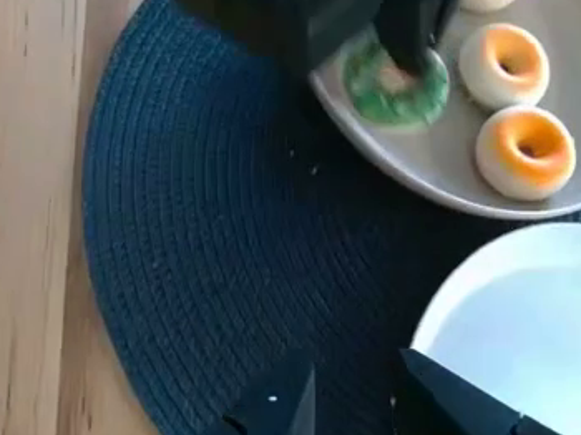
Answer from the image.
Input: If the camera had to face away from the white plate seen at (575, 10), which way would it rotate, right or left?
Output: Left
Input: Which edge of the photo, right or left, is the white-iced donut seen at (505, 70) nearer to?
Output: Right
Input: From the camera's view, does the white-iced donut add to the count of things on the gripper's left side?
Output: No
